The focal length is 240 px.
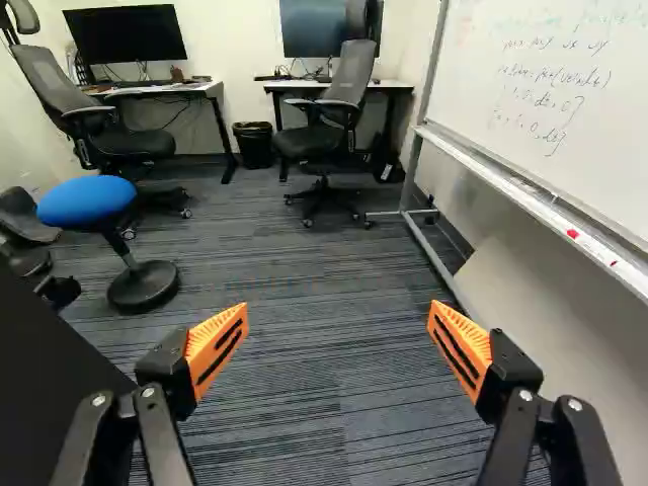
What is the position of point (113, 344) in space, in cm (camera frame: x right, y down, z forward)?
(-95.5, 39.4, 102.2)

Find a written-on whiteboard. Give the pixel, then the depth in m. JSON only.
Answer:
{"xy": [470, 100], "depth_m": 0.939}

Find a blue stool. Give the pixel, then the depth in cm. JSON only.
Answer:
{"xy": [86, 199], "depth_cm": 84.9}

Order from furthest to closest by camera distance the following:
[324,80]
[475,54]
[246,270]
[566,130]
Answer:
[324,80] > [246,270] > [475,54] > [566,130]

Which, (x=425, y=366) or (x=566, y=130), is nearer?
(x=566, y=130)

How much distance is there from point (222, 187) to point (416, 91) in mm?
1882

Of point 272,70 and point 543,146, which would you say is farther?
point 272,70

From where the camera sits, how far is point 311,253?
150.7cm

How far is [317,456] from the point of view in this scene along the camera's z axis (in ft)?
2.473

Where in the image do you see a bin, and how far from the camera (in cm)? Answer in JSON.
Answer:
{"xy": [254, 146], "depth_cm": 244.4}

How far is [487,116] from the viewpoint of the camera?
0.858 m

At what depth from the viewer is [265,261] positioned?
4.749 ft

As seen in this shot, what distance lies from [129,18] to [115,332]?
225.3 centimetres

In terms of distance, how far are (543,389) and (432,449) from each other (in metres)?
0.437

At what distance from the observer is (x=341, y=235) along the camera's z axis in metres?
1.657

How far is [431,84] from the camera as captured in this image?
120.5 cm

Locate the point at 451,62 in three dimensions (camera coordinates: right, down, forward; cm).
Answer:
(52.2, -85.0, 104.3)

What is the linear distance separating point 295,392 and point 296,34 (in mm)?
2389

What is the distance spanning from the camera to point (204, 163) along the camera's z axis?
8.748 feet

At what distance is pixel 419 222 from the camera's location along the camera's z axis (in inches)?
69.76
